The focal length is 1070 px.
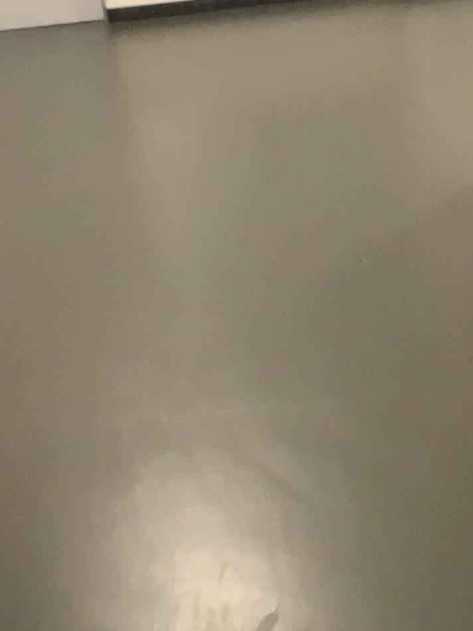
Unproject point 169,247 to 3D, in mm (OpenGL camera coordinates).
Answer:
(-220, 223, -3505)

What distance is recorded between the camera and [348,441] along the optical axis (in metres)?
2.46

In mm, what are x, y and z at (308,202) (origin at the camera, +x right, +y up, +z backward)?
(252, 395, -3714)

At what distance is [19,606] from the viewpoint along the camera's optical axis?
6.89 ft

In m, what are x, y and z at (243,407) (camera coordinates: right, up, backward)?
(0.02, -0.22, -2.64)

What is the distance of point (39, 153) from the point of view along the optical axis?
4498mm

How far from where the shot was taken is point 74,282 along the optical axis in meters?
3.37

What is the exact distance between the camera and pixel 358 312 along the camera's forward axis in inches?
117

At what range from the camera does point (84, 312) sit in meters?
3.18

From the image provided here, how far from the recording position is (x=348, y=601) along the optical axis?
2.00m

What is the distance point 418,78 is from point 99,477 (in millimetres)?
3061

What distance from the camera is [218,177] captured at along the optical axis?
4016 millimetres

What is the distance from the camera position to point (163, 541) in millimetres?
2222
